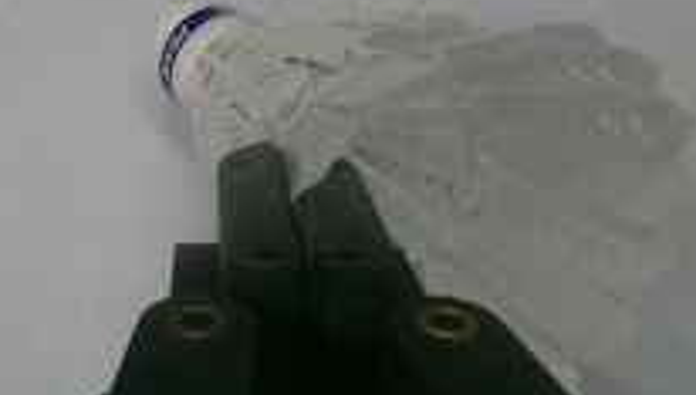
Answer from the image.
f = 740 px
Question: Tell me if the white shuttlecock seen at column 454, row 123 is beyond 6 centimeters from the camera.
Answer: Yes.

Question: Depth to the point at column 603, row 187, please. (Unit: cm) Just the number.
Answer: 12.9

Question: Find which of the point at column 160, row 325 and the point at column 332, row 15 lies farther from the camera.
Answer: point at column 332, row 15

Question: what is distance of the point at column 694, row 234 to the camera
(Unit: cm) Just the number.
Answer: 14.6

Question: Quick one: the point at column 599, row 319 nearer the lens than the point at column 59, row 143?
Answer: Yes.

Question: In this photo, does the point at column 109, row 136 lie less than 10 centimeters from the point the shot was taken from?
Answer: No.

